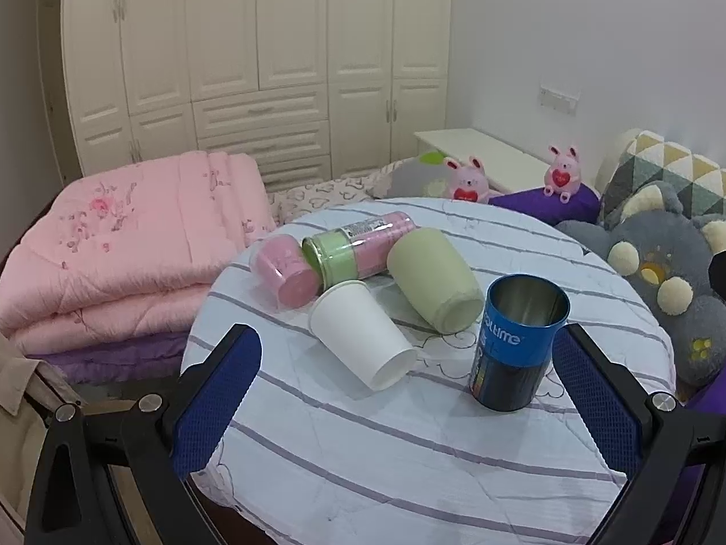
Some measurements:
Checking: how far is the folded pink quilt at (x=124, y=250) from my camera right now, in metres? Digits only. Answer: 0.695
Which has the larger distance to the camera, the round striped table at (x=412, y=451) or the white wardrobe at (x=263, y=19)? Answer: white wardrobe
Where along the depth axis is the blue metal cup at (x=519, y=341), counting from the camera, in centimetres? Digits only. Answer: 23.0
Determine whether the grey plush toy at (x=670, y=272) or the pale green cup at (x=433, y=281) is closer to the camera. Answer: pale green cup
